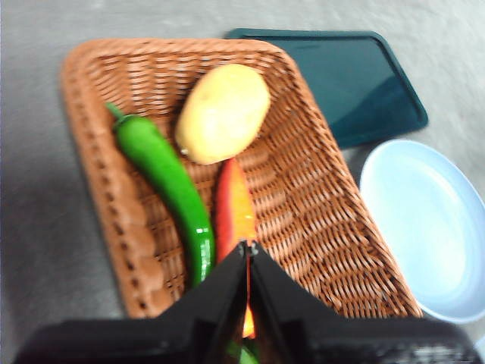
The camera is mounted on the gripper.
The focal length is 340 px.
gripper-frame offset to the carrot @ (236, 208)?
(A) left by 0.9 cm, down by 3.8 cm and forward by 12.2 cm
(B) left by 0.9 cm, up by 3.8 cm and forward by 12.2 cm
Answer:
A
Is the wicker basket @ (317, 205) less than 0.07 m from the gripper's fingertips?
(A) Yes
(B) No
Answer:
B
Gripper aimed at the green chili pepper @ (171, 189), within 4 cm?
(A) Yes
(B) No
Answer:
B
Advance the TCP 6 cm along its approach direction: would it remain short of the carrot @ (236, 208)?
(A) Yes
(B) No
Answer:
A
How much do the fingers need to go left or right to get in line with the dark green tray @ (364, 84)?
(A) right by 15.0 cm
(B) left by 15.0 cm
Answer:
A
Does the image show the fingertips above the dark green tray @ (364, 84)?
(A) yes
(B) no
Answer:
B
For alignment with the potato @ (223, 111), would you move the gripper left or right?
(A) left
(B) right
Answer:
A
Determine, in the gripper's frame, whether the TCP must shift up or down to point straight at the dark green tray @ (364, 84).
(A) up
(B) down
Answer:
A
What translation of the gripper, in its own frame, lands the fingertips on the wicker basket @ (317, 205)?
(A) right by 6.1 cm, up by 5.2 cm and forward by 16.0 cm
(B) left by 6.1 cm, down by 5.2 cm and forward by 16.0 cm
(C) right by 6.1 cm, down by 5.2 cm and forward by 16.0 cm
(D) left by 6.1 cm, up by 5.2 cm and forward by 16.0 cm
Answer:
C
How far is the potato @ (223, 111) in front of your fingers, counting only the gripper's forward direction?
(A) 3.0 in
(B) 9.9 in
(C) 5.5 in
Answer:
C
